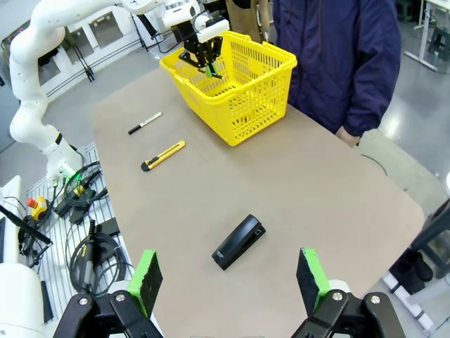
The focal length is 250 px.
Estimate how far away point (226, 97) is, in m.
0.52
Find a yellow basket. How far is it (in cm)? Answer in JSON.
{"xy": [238, 105], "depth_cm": 56.7}
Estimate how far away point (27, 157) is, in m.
2.76
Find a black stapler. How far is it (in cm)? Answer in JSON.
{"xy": [247, 232], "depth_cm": 47.1}
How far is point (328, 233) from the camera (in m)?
0.48
